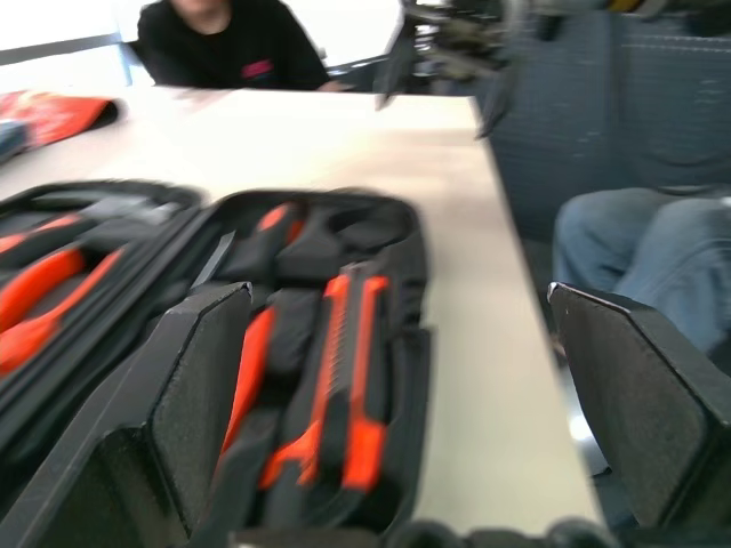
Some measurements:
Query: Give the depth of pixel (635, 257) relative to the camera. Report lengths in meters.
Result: About 0.806 meters from the camera.
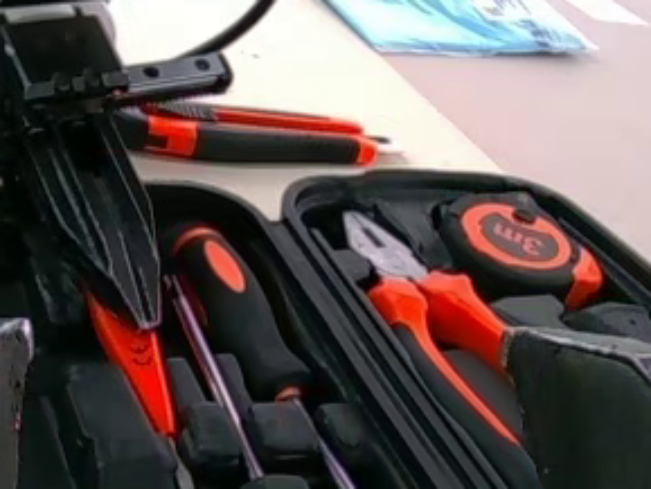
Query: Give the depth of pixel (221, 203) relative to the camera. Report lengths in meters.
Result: About 0.345 meters from the camera.
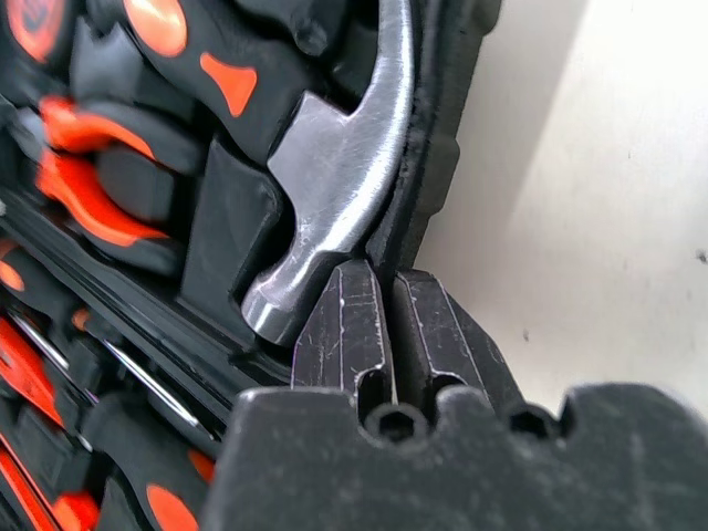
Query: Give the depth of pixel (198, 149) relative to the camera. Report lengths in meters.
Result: About 0.127 meters from the camera.
